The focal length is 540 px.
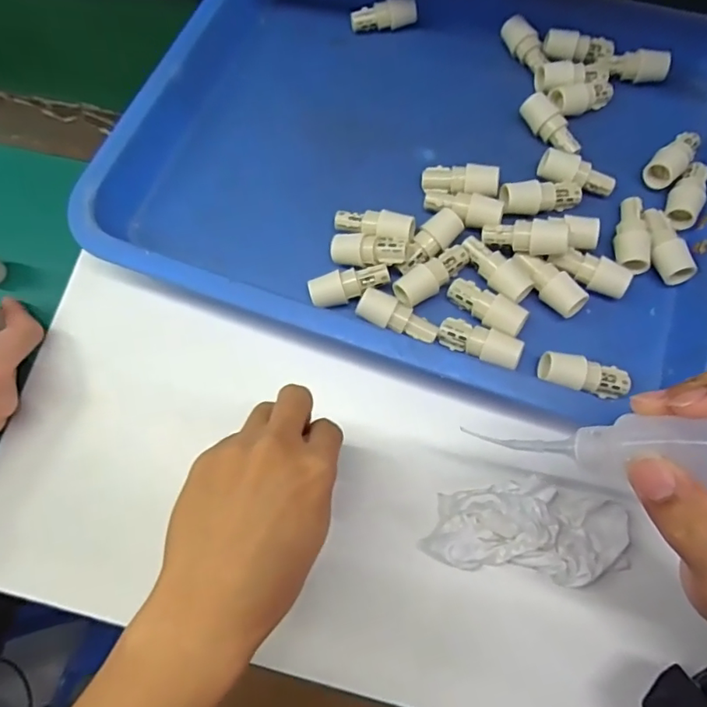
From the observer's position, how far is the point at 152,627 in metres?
0.214

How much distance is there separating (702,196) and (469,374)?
0.220 meters

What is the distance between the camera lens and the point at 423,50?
0.447 meters

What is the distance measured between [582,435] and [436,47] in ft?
1.197

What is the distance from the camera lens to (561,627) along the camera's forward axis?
31.5 cm

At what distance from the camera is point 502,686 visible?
308mm

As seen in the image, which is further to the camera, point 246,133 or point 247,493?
point 246,133

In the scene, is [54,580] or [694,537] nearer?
[694,537]

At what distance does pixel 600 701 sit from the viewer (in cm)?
30.2

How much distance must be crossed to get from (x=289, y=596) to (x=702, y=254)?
333 mm

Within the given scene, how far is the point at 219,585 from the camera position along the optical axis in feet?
0.700

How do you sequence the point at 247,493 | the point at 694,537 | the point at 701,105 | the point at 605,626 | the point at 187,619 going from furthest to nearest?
the point at 701,105 > the point at 605,626 > the point at 247,493 > the point at 187,619 > the point at 694,537

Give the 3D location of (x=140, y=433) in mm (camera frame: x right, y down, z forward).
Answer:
(-147, 55, 376)

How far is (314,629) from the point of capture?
0.323 metres

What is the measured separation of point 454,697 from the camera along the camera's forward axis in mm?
304

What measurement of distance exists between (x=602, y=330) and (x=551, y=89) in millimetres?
188

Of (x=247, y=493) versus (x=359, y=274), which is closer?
(x=247, y=493)

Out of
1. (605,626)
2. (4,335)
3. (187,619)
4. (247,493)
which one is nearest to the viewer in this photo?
(187,619)

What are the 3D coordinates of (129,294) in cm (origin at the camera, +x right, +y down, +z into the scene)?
(-16.3, -4.3, 39.4)

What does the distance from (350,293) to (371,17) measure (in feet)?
0.849

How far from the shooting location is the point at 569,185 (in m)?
0.368

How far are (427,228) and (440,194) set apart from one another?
0.101 feet

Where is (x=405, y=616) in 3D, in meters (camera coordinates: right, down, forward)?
(0.031, 0.156, 0.321)
